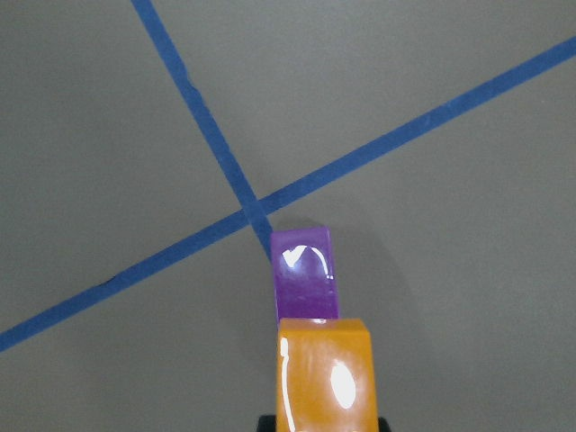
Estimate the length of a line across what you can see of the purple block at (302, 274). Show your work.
Real size ≈ 3.0 cm
Endpoints: (273, 277), (334, 272)
Apparent size = √((334 − 273)² + (277 − 272)²) = 61 px
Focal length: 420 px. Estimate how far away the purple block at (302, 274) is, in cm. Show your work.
Depth = focal length × real size ÷ apparent size = 420 × 3.0 ÷ 61 = 20.7 cm
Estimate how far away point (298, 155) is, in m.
0.235
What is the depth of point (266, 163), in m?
0.236
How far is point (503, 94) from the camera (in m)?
0.229
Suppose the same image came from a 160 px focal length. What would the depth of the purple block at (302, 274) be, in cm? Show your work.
Depth = focal length × real size ÷ apparent size = 160 × 3.0 ÷ 61 = 7.9 cm
